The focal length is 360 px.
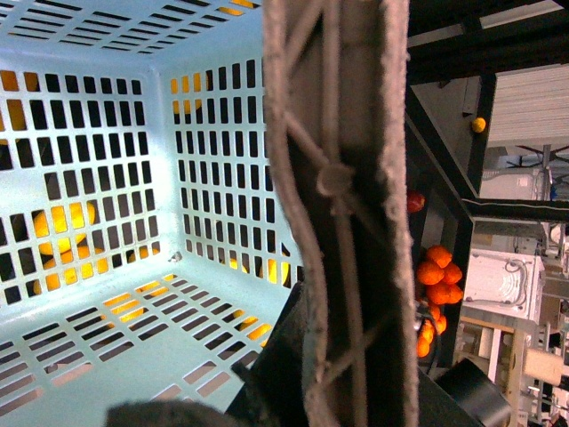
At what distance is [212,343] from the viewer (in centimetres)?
26.4

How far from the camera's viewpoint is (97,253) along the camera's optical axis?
1.008 ft

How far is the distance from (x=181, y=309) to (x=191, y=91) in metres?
0.182

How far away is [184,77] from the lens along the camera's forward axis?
29.3 cm

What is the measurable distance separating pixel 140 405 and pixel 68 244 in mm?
268

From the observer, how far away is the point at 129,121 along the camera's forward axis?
0.307 metres

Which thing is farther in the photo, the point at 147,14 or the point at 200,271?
the point at 200,271

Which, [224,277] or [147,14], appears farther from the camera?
[224,277]

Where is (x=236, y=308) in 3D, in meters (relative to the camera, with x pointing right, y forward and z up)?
(-0.041, 0.301, -0.077)

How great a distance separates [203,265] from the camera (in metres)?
0.343

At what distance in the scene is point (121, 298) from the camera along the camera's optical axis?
1.019ft

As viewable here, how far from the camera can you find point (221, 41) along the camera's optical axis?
249mm

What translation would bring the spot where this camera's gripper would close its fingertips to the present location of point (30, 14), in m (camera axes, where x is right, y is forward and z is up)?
(-0.142, 0.082, 0.124)

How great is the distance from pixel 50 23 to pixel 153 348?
21.8 cm

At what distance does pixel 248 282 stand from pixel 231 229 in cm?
5.6

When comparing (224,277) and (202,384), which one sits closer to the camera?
(202,384)

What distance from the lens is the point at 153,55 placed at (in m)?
0.281

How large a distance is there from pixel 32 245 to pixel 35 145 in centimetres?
7.3

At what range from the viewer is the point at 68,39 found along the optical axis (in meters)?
0.233

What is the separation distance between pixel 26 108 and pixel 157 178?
4.45 inches

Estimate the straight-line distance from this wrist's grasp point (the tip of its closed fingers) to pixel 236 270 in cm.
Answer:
22.4

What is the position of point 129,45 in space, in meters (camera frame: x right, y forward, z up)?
(-0.113, 0.257, 0.126)

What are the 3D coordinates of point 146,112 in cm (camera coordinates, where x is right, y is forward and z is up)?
(-12.0, 30.9, 9.2)

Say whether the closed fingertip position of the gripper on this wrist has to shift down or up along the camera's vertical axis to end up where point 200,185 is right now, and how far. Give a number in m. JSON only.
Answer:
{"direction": "up", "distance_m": 0.047}
